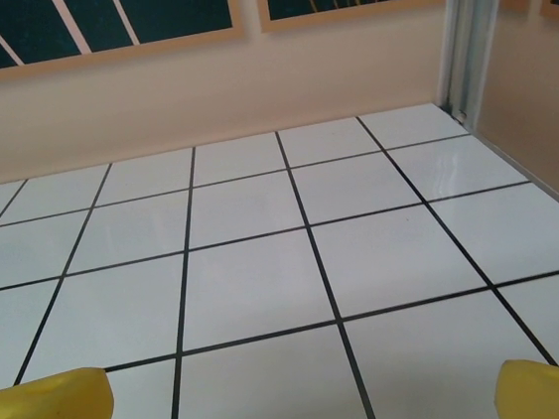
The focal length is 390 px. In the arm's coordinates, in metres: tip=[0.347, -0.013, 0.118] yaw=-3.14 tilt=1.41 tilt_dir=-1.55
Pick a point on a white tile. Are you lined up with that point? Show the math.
White tile: pixel (270, 406)
Going straight down, the gripper lands: below the picture
Gap right in the picture ≈ -0.027 m
Gap up in the picture ≈ 0.060 m
Picture right, in the arm's axes = (cos(yaw), sin(yaw)) = (cos(-3.14), sin(-3.14)) = (-1.000, -0.002)
Picture up, in the arm's axes = (-sin(yaw), cos(yaw)) = (0.002, -1.000)
Move = gap right × picture right + gap up × picture up = -0.027 × (-1.000, -0.002) + 0.060 × (0.002, -1.000) = (0.027, -0.060) m
Goal = tip + move = (0.347, -0.013) + (0.027, -0.060) = (0.374, -0.073) m
Length of the move = √(0.027² + (-0.060)²) = 0.066 m
Lined up (within 0.02 m)? 0.066 ≥ 0.02, so no
